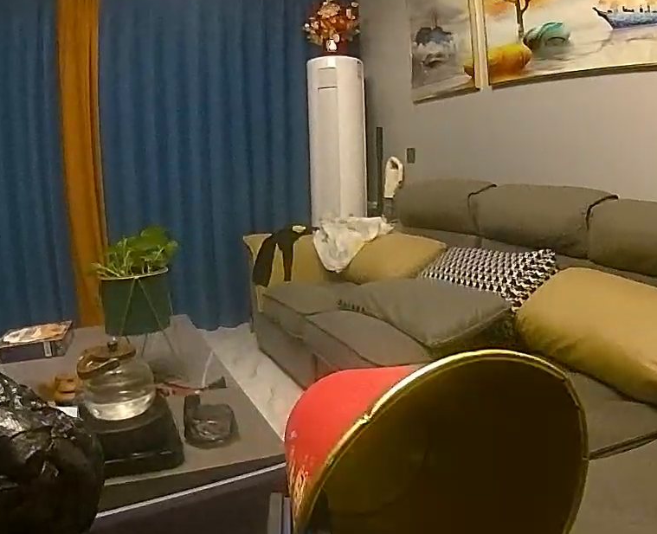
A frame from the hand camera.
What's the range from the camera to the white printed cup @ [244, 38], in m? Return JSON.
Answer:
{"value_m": null}
If I'm looking through this camera, how far away is the red paper cup @ [438, 489], in m? Return JSON.
Answer:
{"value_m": 0.15}
